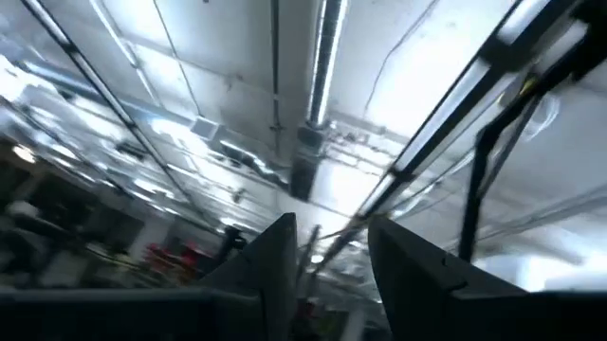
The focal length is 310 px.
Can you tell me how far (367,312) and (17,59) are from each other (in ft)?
11.965

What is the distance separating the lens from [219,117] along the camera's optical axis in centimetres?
166.3

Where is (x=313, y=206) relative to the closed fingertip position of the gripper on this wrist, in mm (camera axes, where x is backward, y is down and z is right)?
(-1982, 211, 40)

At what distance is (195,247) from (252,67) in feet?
11.002

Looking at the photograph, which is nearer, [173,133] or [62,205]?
[173,133]

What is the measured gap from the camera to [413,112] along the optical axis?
1.152m

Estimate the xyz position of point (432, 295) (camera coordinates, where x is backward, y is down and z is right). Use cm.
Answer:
(-6.3, 2.5, 2.6)

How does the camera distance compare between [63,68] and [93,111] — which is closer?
[63,68]

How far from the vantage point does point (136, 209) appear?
3.993m

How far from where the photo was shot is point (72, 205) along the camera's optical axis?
12.354ft

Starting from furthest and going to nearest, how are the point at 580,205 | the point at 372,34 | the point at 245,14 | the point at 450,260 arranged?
the point at 580,205
the point at 245,14
the point at 372,34
the point at 450,260

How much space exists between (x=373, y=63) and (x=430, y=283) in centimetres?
106.4

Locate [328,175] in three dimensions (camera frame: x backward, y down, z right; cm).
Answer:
(-173.1, 1.4, 12.7)

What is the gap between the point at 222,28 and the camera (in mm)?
1139

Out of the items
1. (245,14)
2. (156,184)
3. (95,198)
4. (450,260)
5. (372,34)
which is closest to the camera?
(450,260)

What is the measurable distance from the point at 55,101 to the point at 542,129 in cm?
287.6

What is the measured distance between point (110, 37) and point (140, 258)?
3133 millimetres

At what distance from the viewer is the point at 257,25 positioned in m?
1.070

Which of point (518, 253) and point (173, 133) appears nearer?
point (518, 253)

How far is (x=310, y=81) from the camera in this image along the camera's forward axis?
1.218m

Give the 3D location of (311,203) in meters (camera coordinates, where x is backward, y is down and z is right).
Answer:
(-2.061, 0.201, 0.037)

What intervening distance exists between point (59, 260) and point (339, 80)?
13.335 feet

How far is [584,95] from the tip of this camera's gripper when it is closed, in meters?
1.165

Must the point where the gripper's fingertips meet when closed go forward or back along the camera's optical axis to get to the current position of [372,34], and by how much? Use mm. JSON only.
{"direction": "forward", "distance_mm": 833}

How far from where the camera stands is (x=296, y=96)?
1.319 metres

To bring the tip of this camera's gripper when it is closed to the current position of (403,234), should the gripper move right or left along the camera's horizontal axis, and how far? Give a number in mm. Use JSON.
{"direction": "right", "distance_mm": 18}

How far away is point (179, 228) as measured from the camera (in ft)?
13.335
